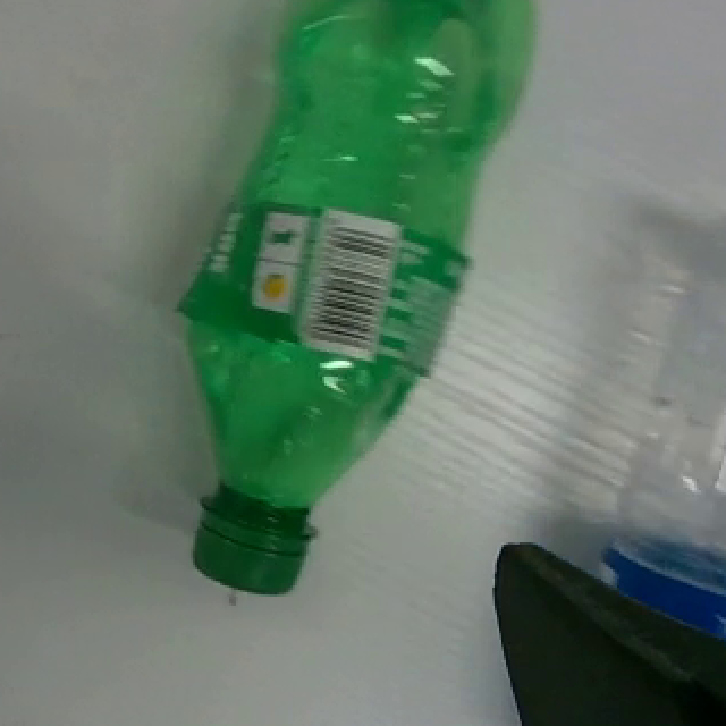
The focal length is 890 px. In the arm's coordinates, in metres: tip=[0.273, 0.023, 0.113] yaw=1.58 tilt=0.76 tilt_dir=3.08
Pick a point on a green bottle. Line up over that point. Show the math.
Green bottle: at (318, 302)
Spot straight below the gripper: (221, 487)
Offset right in the image: about 0.021 m
Offset up in the image: about 0.045 m
Image right, in the arm's axes = (cos(yaw), sin(yaw)) = (cos(1.58), sin(1.58)) = (-0.009, 1.000)
Image up, in the arm's axes = (-sin(yaw), cos(yaw)) = (-1.000, -0.009)
Move = offset right * image right + offset up * image up = 0.021 * (-0.009, 1.000) + 0.045 * (-1.000, -0.009) = (-0.045, 0.021) m
New position = tip + move = (0.273, 0.023) + (-0.045, 0.021) = (0.228, 0.044) m
Distance to move = sqrt((-0.045)^2 + 0.021^2) = 0.050 m
Lined up already (within 0.02 m)? 0.050 >= 0.02, so no
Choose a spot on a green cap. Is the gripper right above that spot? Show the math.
Green cap: at (252, 541)
Spot straight below the gripper: (221, 487)
Offset right in the image: about 0.008 m
Offset up in the image: about -0.013 m
Image right, in the arm's axes = (cos(yaw), sin(yaw)) = (cos(1.58), sin(1.58)) = (-0.009, 1.000)
Image up, in the arm's axes = (-sin(yaw), cos(yaw)) = (-1.000, -0.009)
Move = offset right * image right + offset up * image up = 0.008 * (-0.009, 1.000) + (-0.013) * (-1.000, -0.009) = (0.013, 0.008) m
New position = tip + move = (0.273, 0.023) + (0.013, 0.008) = (0.286, 0.031) m
Distance to move = sqrt(0.013^2 + 0.008^2) = 0.015 m
Lined up (within 0.02 m)? 0.015 < 0.02, so yes
